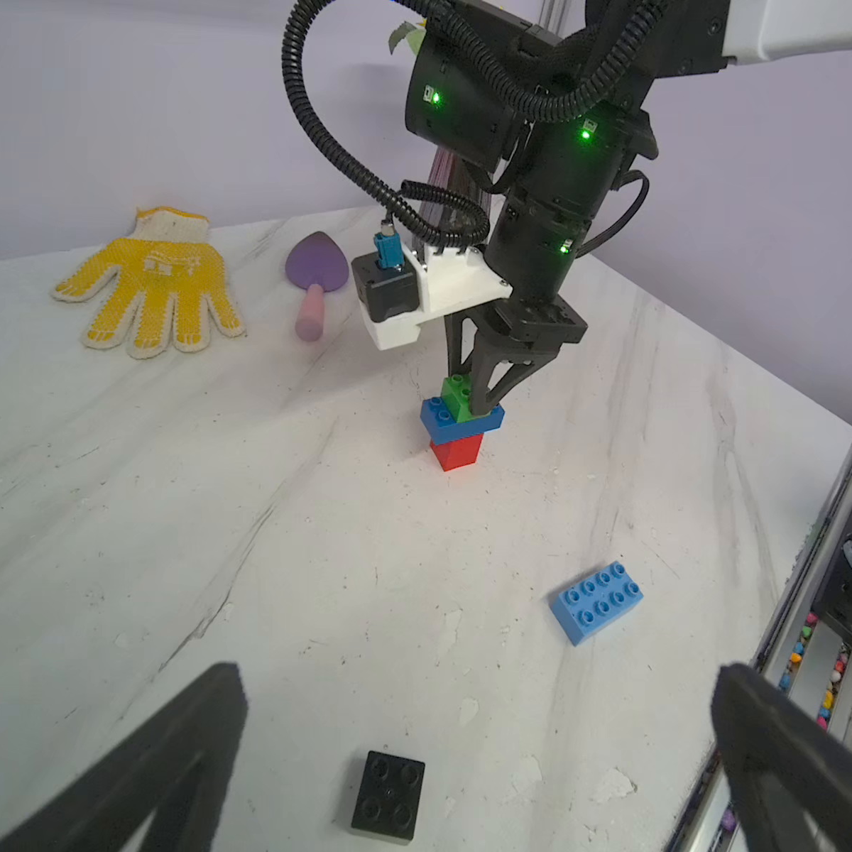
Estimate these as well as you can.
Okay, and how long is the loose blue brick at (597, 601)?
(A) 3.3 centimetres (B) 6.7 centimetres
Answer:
B
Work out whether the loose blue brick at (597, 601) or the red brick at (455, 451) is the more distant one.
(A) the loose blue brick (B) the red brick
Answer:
B
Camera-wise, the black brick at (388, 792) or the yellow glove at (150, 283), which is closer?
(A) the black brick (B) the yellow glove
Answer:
A
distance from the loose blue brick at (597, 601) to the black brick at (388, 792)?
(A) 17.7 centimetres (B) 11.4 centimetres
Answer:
A
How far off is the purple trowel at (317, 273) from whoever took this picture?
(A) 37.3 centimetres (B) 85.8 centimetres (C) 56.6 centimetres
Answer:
C
